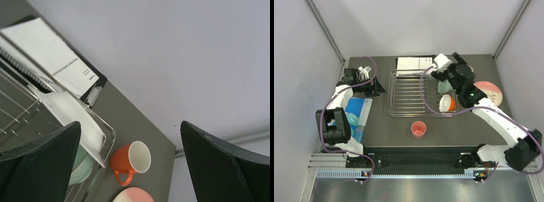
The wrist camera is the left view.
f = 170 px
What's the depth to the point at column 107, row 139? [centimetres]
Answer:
51 cm
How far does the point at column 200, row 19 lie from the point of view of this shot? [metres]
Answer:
0.41 m
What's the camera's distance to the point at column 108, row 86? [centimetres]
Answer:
61 cm
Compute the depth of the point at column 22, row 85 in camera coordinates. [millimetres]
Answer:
404 mm
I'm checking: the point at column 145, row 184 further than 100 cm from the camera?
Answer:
No
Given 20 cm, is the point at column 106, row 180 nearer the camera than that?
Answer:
No
